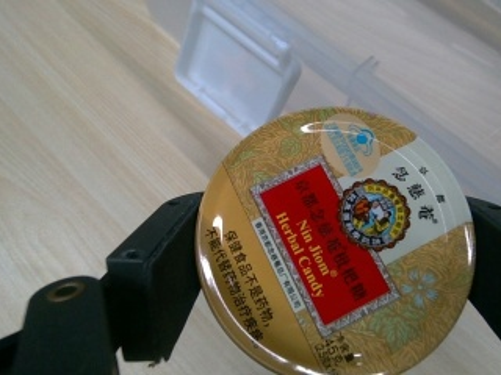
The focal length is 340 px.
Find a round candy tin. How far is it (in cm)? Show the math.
Location: (337, 236)
Opposite edges: (198, 240), (472, 240)
Size in the image = 472 - 198 = 274 px
Real size ≈ 6.3 cm
Distance = focal length × real size / size in the image = 340 × 6.3 / 274 = 7.8 cm
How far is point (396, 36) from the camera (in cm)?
27.7
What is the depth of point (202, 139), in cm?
24.0
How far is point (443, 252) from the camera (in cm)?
7.7
